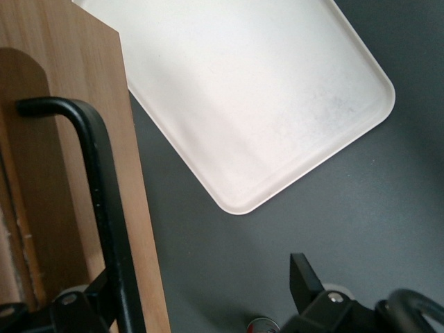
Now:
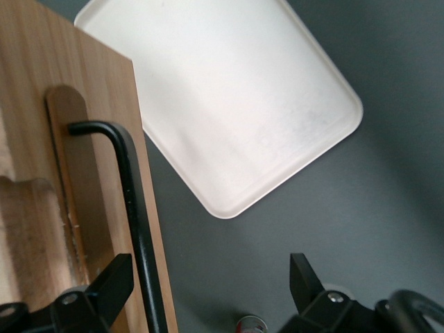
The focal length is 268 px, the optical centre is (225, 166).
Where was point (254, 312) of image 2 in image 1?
[267, 314]
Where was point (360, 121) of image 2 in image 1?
[391, 109]
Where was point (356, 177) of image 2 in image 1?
[384, 172]
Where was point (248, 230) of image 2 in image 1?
[262, 227]
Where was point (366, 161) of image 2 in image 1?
[396, 153]
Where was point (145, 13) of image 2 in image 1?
out of view
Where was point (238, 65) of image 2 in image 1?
[256, 44]
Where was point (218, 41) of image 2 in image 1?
[233, 16]
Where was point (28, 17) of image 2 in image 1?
out of view
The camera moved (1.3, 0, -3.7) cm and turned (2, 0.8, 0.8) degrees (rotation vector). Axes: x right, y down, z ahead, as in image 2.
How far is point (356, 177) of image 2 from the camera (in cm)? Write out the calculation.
Match in image 1: (384, 172)
Lens distortion: small
Without the rotation = (384, 172) rotated by (-2, -0.8, -0.8) degrees = (379, 179)
Shift in x = 379 - 356 = 23 px
Pixels from centre = 379 - 225 = 154 px
Depth = (focal length * move right - pixels from centre * move ahead) / shift = (268 * 1.3 - 154 * (-3.7)) / 23 = (348.4 - (-569.8)) / 23 = 918.2 / 23 = 39.9 cm
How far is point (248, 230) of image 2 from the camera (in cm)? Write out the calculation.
Match in image 1: (262, 227)
Lens distortion: small
Without the rotation = (262, 227) rotated by (-2, -0.8, -0.8) degrees = (259, 236)
Shift in x = 259 - 248 = 11 px
Pixels from centre = 259 - 225 = 34 px
Depth = (focal length * move right - pixels from centre * move ahead) / shift = (268 * 1.3 - 34 * (-3.7)) / 11 = (348.4 - (-125.8)) / 11 = 474.2 / 11 = 43.1 cm
